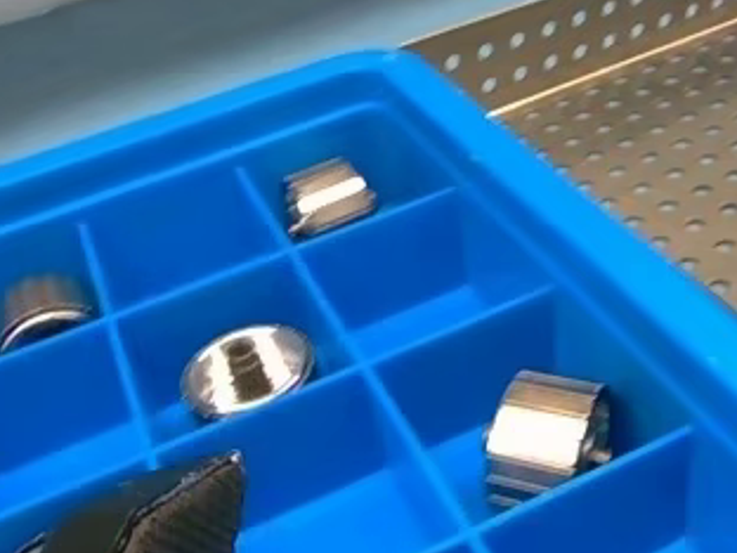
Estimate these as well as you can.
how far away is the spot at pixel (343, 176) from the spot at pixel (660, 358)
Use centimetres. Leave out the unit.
12.8
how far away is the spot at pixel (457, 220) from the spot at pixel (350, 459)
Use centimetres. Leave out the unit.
8.4
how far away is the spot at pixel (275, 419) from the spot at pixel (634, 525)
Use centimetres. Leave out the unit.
8.4
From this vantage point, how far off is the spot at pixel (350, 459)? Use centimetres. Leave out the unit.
22.9
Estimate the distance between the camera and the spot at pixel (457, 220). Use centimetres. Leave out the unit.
27.7
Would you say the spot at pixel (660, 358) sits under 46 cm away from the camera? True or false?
true
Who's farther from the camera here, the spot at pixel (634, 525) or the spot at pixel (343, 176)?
spot at pixel (343, 176)
